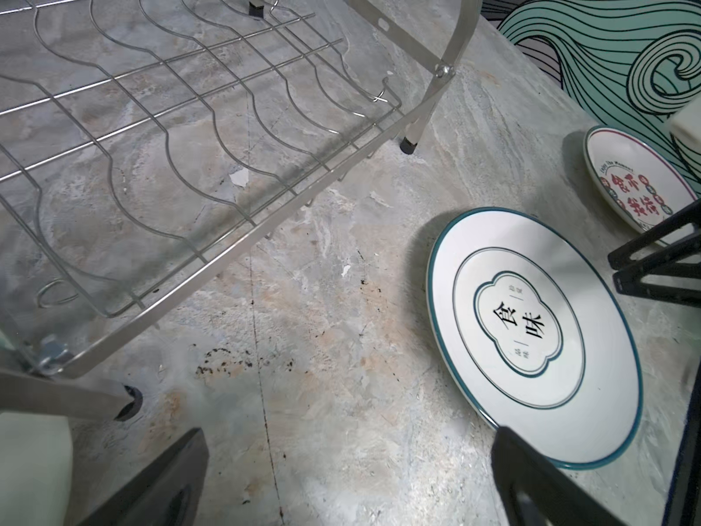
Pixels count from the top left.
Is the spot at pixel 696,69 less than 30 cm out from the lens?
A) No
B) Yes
A
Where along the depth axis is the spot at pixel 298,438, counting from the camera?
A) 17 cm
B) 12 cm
A
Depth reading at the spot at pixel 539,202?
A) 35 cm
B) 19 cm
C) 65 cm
A
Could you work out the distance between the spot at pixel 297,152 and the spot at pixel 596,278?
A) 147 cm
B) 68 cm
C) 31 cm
C
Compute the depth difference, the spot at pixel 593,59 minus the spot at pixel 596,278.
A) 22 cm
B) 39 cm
A
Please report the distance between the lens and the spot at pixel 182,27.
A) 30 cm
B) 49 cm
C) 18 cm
A
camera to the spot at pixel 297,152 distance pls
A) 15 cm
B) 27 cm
B
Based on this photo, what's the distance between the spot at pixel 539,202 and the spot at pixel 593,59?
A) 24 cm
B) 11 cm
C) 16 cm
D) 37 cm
D
